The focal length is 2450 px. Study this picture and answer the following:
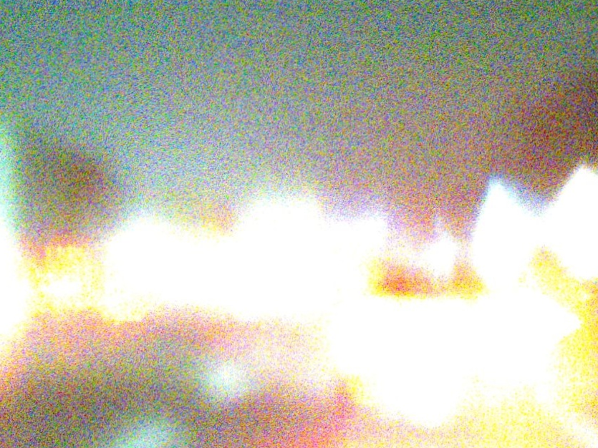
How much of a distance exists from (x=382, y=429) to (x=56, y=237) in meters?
28.0

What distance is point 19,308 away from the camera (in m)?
43.1

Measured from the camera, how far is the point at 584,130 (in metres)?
66.0

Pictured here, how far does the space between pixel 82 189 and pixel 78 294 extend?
7.29 ft

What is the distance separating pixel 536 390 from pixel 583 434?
519mm

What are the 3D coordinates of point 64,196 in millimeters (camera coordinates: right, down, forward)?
(-4589, -525, 48256)

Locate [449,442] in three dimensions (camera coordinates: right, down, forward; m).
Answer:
(1.22, 1.76, 19.86)

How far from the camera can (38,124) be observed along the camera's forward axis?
142ft

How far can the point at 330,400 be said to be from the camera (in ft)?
65.2

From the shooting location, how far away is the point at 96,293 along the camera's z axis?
52.0 metres

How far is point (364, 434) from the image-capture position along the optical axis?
781 inches

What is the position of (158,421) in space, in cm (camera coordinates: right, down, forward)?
(-127, 178, 2234)

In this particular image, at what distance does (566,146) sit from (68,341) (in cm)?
2597

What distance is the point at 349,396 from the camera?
20.0 m

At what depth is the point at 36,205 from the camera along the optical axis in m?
44.3

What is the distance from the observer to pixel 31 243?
43.5 m
